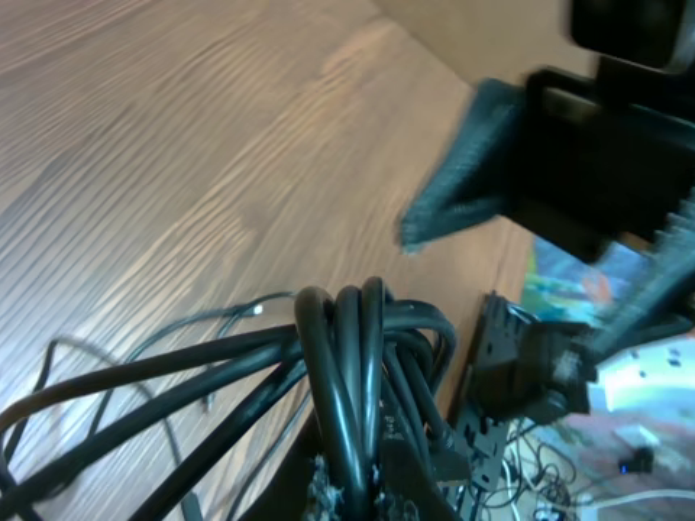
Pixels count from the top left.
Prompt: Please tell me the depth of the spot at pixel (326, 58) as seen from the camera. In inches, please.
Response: 27.8 in

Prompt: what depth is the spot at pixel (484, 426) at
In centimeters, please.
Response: 51.4 cm

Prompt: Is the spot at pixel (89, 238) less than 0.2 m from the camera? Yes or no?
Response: No

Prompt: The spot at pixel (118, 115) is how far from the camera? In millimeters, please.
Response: 505 mm

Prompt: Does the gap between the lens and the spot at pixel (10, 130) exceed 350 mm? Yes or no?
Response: Yes

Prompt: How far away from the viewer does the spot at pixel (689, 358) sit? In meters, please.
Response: 0.382 m

